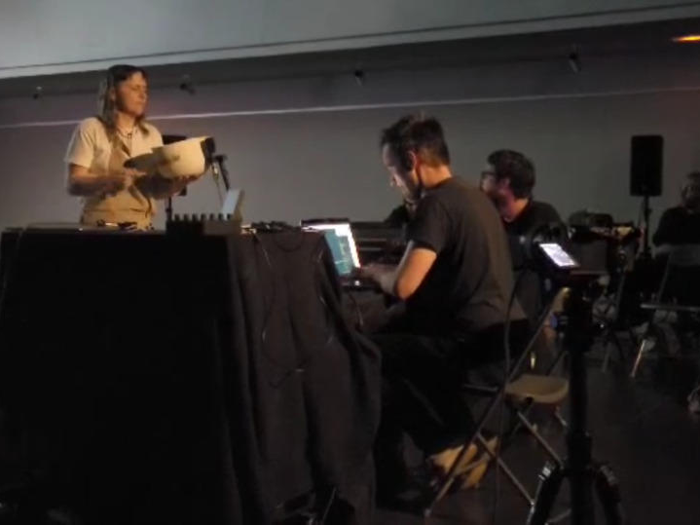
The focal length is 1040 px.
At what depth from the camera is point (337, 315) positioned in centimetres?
270

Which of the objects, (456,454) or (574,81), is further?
(574,81)

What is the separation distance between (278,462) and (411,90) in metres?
7.38

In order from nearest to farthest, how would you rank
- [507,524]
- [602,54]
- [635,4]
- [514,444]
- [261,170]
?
[507,524] → [514,444] → [635,4] → [602,54] → [261,170]

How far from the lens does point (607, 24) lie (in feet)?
22.2

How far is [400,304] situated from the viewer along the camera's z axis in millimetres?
3505

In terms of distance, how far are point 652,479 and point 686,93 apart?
5060 mm

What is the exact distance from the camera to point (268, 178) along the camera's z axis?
10517 mm

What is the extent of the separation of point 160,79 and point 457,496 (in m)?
7.19

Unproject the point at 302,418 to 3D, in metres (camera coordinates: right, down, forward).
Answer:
(-0.12, 0.38, 2.53)

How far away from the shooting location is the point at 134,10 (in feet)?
27.4

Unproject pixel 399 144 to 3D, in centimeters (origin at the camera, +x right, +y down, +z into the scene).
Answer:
(16, -38, 333)

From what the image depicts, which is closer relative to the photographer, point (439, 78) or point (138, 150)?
point (138, 150)

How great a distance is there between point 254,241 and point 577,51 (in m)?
6.34

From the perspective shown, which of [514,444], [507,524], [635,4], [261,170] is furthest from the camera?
[261,170]

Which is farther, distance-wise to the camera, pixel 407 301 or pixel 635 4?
pixel 635 4

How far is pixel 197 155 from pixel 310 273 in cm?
61

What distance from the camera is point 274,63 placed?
8.89 metres

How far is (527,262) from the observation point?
3.71 meters

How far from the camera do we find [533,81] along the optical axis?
29.2ft

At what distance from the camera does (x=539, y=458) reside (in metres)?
4.12

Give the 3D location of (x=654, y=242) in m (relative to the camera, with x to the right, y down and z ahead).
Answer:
(2.21, -0.15, 7.70)

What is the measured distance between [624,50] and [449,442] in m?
5.65
